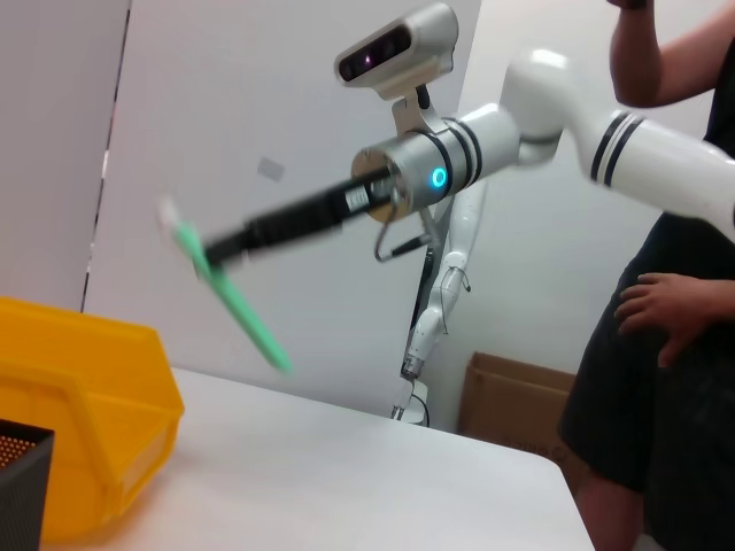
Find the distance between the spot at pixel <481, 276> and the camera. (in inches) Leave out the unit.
114.5
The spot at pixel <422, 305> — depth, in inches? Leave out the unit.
98.3
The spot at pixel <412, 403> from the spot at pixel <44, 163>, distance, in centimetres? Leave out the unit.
205.7
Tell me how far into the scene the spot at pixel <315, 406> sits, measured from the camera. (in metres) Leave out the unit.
0.811
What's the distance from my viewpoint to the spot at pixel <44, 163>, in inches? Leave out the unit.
28.3
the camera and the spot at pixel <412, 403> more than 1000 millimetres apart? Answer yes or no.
yes
